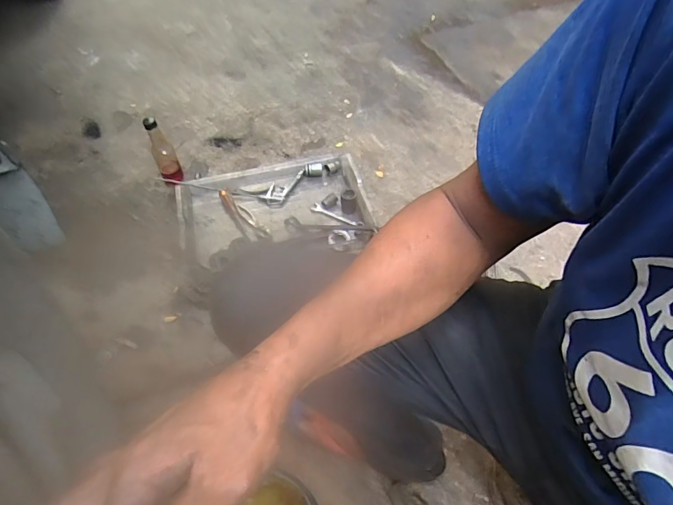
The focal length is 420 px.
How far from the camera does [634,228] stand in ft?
0.74

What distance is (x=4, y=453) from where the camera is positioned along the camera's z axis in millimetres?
356

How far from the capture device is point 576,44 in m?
0.24

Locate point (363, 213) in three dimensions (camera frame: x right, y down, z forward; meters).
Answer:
(0.063, -0.092, 0.990)

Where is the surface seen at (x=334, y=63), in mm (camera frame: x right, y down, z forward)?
(-9, -642, 1431)

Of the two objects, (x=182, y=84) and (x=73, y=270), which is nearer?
(x=73, y=270)

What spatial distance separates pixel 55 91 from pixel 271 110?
28.12 inches

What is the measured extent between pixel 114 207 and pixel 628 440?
1.09 m

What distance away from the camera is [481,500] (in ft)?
2.18

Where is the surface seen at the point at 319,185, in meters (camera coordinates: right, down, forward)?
(-0.046, -0.172, 1.076)

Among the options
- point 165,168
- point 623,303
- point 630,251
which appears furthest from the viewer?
point 165,168

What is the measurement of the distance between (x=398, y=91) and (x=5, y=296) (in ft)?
3.93

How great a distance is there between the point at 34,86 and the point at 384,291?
5.139 feet

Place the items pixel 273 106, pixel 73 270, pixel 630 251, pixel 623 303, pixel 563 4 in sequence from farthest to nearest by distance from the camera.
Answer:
pixel 563 4 → pixel 273 106 → pixel 73 270 → pixel 623 303 → pixel 630 251

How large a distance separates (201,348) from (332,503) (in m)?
0.36

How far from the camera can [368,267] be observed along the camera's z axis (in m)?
0.32

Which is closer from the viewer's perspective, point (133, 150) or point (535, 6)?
point (133, 150)

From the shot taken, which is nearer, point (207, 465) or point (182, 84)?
point (207, 465)

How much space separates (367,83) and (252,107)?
15.19 inches

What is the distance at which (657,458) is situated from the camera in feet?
0.81

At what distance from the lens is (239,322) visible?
0.39 metres

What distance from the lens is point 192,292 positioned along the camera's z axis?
0.88m

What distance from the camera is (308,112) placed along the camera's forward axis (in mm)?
1265
